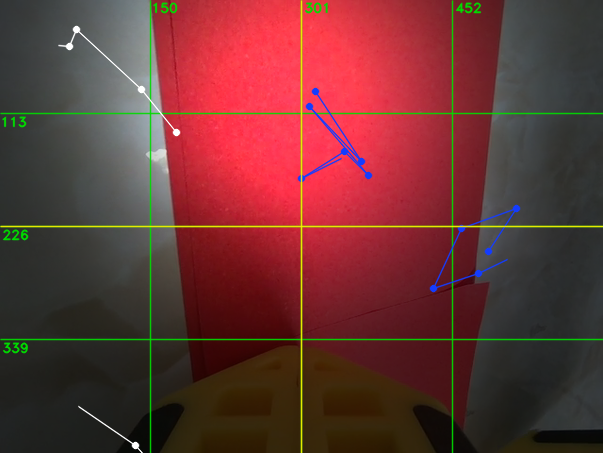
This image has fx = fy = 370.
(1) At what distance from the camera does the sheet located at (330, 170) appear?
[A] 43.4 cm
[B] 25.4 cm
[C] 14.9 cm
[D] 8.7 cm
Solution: D
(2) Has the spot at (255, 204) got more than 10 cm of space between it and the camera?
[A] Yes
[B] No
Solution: B
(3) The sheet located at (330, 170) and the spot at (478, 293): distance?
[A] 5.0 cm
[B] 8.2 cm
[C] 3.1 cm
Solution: B
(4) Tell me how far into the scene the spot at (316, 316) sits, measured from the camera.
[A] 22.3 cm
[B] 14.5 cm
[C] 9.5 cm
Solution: C
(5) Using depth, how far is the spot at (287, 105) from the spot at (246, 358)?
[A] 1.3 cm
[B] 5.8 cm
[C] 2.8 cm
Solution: B
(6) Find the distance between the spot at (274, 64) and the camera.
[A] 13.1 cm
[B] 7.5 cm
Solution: B
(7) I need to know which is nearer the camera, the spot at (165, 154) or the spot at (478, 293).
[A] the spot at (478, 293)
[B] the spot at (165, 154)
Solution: B
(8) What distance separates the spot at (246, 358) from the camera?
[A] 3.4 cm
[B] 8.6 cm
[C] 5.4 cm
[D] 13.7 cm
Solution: B
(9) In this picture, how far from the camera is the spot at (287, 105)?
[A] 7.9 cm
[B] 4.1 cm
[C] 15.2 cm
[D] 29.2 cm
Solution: A
